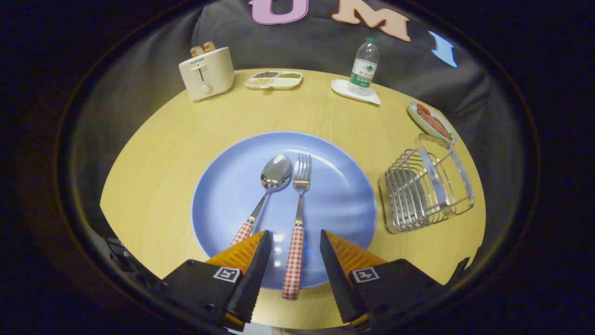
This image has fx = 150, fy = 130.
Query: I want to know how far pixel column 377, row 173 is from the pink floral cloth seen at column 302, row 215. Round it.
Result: No pink floral cloth in view, so I can't say.
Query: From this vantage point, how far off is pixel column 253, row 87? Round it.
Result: 33cm from the camera.
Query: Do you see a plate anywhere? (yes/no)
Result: yes
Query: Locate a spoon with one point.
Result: column 274, row 174
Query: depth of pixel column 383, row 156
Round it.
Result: 23cm or so.
